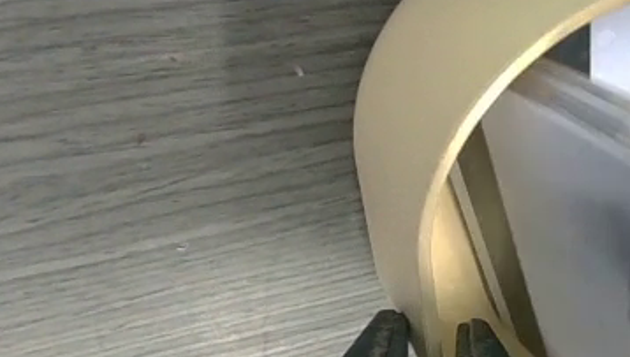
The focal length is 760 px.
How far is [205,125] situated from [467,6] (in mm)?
53

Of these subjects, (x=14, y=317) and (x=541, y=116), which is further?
(x=14, y=317)

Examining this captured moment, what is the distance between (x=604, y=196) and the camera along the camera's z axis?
10.6 cm

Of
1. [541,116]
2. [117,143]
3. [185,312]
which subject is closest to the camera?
[541,116]

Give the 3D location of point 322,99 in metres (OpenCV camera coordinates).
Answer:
(0.002, -0.015, 0.145)

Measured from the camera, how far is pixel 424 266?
11.8 centimetres

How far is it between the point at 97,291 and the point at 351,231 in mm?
52

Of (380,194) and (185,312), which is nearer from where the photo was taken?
(380,194)

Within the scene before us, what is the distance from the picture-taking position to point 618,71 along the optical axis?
0.469 feet

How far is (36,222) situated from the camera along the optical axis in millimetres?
144

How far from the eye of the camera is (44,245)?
14.7cm

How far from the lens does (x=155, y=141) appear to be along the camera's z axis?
0.463 ft

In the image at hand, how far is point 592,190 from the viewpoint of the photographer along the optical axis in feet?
0.356

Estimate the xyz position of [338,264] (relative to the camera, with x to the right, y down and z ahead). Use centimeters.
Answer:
(0.6, 1.9, 16.8)

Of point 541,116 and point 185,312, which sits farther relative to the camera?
point 185,312

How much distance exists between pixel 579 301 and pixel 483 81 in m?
0.046

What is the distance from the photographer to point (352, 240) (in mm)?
166

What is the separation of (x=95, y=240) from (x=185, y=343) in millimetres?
33

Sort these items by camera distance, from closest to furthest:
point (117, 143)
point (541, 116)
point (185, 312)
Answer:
point (541, 116)
point (117, 143)
point (185, 312)

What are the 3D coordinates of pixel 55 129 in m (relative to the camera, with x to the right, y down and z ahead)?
(-0.042, -0.008, 0.135)

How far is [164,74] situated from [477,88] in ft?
0.186

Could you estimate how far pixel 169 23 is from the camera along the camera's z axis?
130 mm
